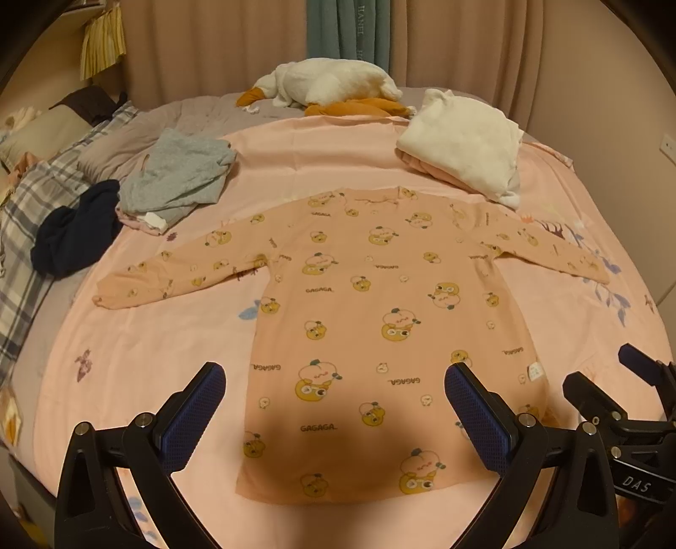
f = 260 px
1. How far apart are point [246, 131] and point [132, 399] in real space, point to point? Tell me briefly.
Around 601mm, point to point.
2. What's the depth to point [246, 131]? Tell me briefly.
526mm.
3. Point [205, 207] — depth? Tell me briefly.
Maybe 480mm.
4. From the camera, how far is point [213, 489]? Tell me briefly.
Estimated at 183mm.
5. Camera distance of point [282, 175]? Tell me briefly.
The camera is 540mm from point [282, 175].
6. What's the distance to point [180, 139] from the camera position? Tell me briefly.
Around 468mm.
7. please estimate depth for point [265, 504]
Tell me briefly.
It's 178mm away.
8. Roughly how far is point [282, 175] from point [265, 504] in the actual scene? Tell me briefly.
It's about 588mm.
